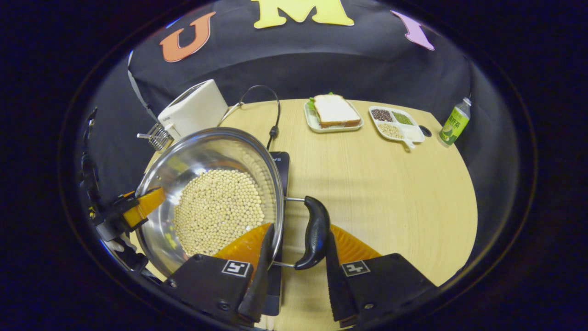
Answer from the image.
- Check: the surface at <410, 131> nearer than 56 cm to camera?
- Yes
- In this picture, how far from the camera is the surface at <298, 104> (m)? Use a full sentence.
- The surface at <298, 104> has a depth from the camera of 0.454 m.
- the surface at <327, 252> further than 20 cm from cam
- No
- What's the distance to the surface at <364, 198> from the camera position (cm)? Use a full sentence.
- The camera sees the surface at <364, 198> at a depth of 25.6 cm.
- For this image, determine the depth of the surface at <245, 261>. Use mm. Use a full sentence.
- The camera is separated from the surface at <245, 261> by 75 mm.
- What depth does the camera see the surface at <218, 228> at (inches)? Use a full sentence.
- Along the camera's viewing axis, the surface at <218, 228> is 7.1 in out.
